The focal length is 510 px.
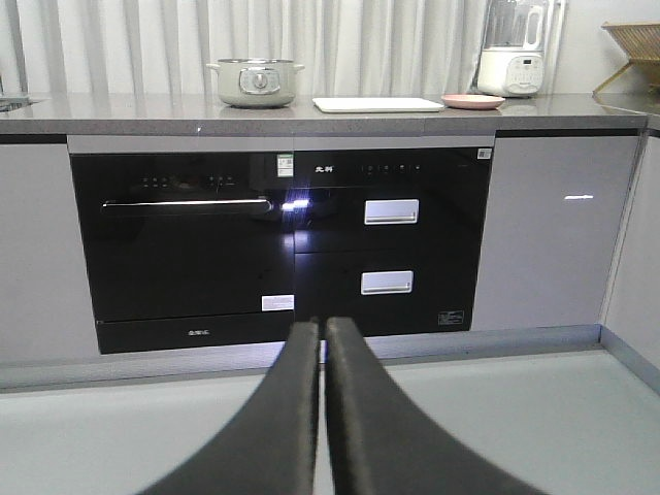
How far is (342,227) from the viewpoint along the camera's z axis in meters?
1.513

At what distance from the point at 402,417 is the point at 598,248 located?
1.813 metres

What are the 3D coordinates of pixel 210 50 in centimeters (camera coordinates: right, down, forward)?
(-39.2, -64.7, 187.6)

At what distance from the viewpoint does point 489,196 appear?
1.540m

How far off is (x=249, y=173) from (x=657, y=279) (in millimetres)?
1225

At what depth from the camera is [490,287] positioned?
165.8cm

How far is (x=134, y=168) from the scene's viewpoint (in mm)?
1360

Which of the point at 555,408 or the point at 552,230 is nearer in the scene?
the point at 555,408

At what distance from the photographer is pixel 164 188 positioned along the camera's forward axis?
1391 mm

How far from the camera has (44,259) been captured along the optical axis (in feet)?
4.608

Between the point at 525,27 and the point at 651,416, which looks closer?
the point at 651,416

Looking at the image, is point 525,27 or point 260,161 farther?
point 525,27

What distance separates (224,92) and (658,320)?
4.756 ft

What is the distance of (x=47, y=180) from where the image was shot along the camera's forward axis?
4.370 feet

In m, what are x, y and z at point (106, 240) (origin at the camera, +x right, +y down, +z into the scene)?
(-0.580, 0.040, 1.408)

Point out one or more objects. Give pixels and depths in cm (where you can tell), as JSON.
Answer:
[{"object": "grey counter", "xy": [123, 106]}, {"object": "tray", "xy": [377, 104], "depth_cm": 163.2}, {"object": "pink plate", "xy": [472, 100], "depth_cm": 161.9}, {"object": "pot", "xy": [256, 83], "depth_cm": 148.3}, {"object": "black built-in oven", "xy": [185, 249], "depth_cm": 145.3}, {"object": "white blender", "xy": [509, 63], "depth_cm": 182.1}]

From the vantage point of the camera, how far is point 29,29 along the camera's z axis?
5.875 feet

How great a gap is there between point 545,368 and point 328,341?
1787 mm
